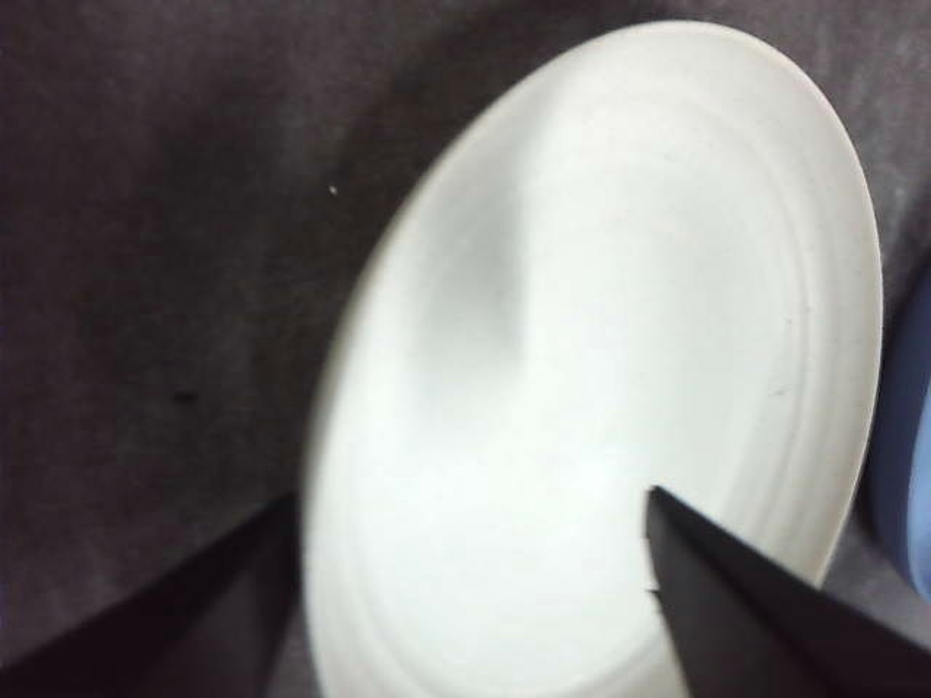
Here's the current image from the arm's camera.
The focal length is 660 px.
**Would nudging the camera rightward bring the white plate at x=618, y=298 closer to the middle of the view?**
Yes

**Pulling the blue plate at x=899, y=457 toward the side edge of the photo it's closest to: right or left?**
Right

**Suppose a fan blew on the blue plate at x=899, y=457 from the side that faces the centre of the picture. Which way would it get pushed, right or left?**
Right

